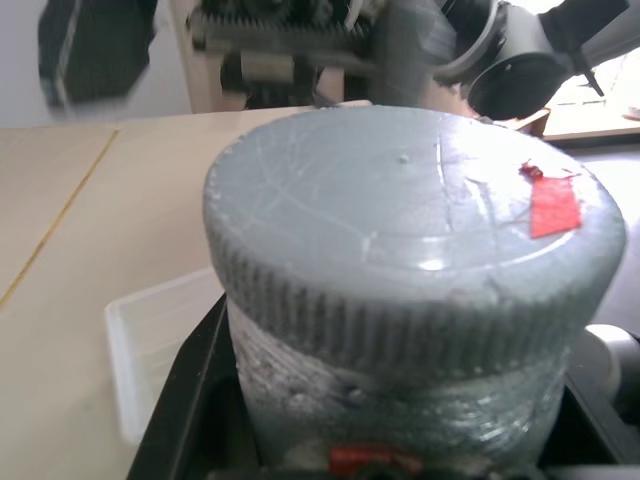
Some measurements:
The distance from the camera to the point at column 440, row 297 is 1.8 in.
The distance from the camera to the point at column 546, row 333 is 1.9 in.
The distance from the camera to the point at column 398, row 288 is 1.8 in.
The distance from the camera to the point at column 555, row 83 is 9.7 in.
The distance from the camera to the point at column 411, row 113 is 2.7 in.
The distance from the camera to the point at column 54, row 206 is 15.4 in.
